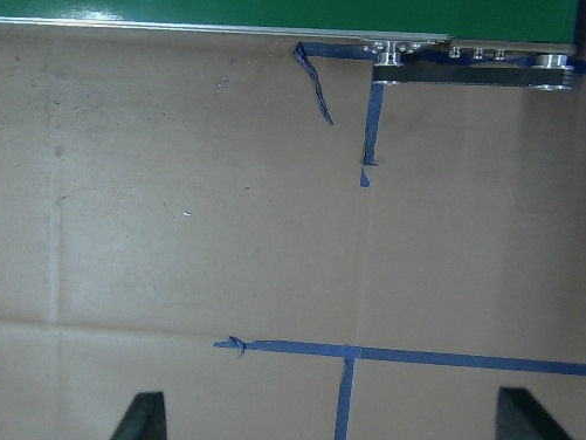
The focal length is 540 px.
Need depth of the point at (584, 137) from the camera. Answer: About 42.1 cm
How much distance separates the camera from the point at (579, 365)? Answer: About 45.7 cm
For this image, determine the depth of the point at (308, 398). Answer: About 46.7 cm
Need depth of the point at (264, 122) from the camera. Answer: About 42.3 cm
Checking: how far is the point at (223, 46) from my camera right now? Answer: About 41.2 cm
